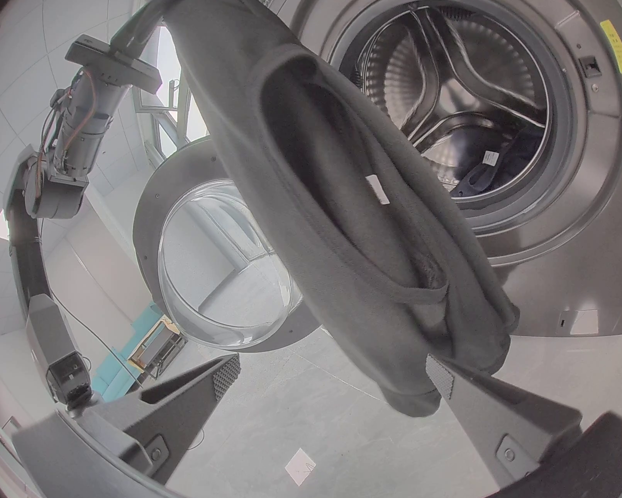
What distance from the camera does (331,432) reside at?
1.231ft

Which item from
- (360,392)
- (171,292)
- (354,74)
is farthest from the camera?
(360,392)

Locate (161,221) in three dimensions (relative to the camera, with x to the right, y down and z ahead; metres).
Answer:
(-0.277, -0.053, 0.325)

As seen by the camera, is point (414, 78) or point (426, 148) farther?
point (426, 148)

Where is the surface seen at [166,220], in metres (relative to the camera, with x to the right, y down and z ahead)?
(-0.266, -0.054, 0.326)

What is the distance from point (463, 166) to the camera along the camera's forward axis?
422 mm

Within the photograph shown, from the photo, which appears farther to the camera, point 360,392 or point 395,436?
point 360,392

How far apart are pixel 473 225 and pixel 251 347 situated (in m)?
0.443

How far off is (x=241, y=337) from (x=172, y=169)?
13.52 inches

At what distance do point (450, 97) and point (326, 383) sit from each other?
80.9 centimetres

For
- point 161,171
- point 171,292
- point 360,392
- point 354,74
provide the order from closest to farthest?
1. point 354,74
2. point 161,171
3. point 171,292
4. point 360,392

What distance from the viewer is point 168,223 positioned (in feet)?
1.083

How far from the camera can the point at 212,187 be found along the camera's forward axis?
0.320 meters

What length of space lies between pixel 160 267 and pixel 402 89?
0.661m

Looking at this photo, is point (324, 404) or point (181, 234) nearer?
point (181, 234)

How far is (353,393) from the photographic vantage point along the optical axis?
17.43 inches

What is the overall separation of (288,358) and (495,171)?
2.822 feet

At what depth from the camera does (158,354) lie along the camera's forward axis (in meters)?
2.065

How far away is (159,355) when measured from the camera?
6.791 ft

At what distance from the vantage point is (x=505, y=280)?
0.236m

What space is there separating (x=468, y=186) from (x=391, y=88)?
1.035 ft

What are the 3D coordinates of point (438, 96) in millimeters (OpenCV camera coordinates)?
(278, -349, 331)

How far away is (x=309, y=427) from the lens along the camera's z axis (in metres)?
0.419
